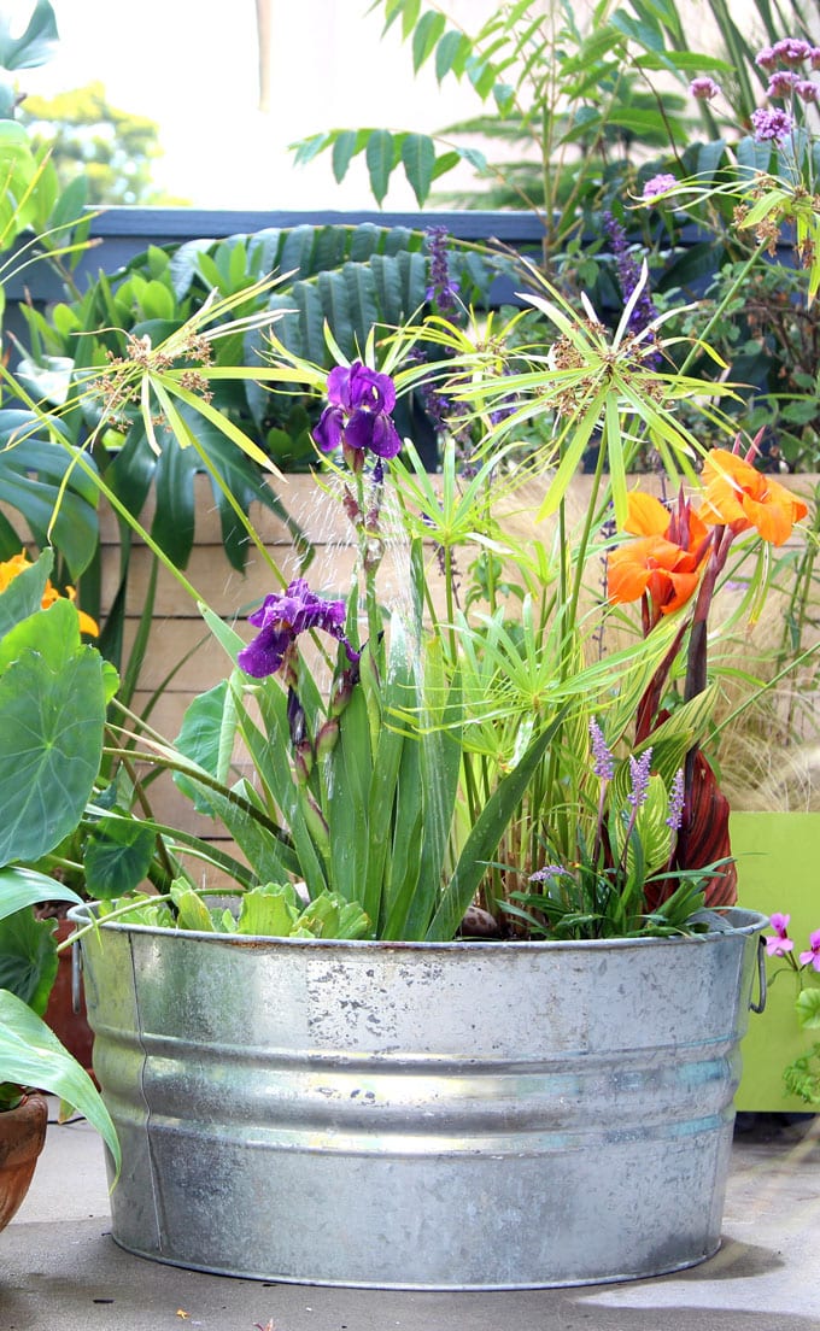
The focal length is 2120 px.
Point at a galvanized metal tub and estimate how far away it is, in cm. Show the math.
Location: (419, 1103)
Edge pixels: (104, 1092), (732, 1109)
Span in pixels = sqrt((732 - 104)**2 + (1109 - 1092)**2) = 628 px
Real span ~ 52.2 cm
Distance from the camera = focal length * real span / span in pixels = 2120 * 52.2 / 628 = 176.2 cm
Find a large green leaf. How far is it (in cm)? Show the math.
Location: (487, 839)
Edge pixels: (432, 939), (562, 711)
Span in pixels = sqrt((562 - 432)**2 + (939 - 711)**2) = 262 px
Real span ~ 22.7 cm
Distance from the camera = focal length * real span / span in pixels = 2120 * 22.7 / 262 = 183.7 cm
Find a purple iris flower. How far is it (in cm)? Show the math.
Location: (291, 626)
Edge pixels: (238, 657), (343, 600)
Span in pixels = sqrt((343 - 238)**2 + (657 - 600)**2) = 119 px
Real span ~ 10.4 cm
Distance from the camera = focal length * real span / span in pixels = 2120 * 10.4 / 119 = 185.3 cm
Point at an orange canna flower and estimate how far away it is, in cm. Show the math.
Location: (657, 553)
Edge pixels: (638, 599), (680, 499)
Span in pixels = sqrt((680 - 638)**2 + (599 - 499)**2) = 108 px
Real span ~ 9.8 cm
Distance from the camera = focal length * real span / span in pixels = 2120 * 9.8 / 108 = 192.4 cm
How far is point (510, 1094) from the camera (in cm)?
174.2
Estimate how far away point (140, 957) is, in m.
1.835
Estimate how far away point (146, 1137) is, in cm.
184.5
